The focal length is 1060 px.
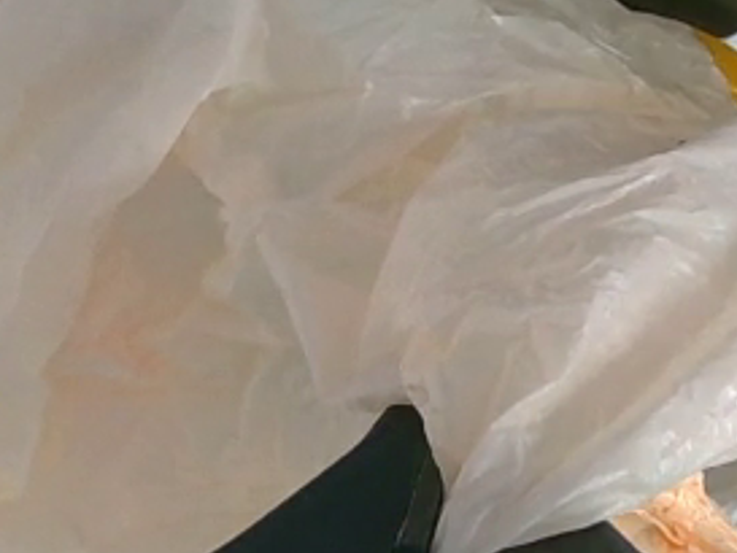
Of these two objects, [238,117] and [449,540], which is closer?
[449,540]

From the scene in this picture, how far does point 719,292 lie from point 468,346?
31 mm

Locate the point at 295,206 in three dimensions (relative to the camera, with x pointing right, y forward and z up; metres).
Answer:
(-0.010, 0.160, 0.010)

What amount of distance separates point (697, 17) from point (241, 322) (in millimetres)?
164

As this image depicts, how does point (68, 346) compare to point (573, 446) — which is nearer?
point (573, 446)

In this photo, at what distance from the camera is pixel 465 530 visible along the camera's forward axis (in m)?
0.09

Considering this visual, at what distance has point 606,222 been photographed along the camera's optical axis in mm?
123

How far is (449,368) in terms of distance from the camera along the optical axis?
11.8 centimetres

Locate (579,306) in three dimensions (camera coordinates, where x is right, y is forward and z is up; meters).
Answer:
(0.023, 0.114, -0.003)

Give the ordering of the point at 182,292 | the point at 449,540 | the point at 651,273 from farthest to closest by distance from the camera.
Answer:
the point at 182,292 > the point at 651,273 > the point at 449,540

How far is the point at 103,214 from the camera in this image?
0.599ft

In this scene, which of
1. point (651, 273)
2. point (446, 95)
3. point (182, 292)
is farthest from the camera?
point (182, 292)

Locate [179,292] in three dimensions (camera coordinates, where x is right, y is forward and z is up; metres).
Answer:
(-0.031, 0.182, -0.003)

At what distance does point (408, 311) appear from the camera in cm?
12.9

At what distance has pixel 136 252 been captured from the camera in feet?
0.60

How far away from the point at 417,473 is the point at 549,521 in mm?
18

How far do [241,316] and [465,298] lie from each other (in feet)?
0.20

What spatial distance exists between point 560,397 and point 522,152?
44mm

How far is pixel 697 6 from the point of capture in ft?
0.87

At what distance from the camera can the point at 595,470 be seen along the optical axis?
9.8cm

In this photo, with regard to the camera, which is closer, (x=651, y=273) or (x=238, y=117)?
(x=651, y=273)

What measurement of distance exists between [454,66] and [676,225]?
47 millimetres

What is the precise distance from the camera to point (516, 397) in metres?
0.11
